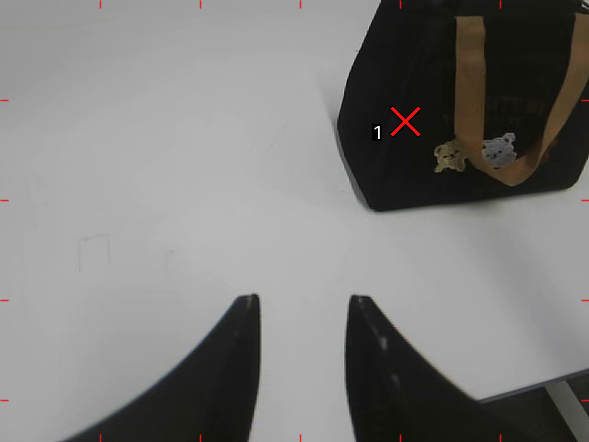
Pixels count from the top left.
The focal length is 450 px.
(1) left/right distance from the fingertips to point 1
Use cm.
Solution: right 8.3 centimetres
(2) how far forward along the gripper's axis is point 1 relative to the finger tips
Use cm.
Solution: 26.5 centimetres
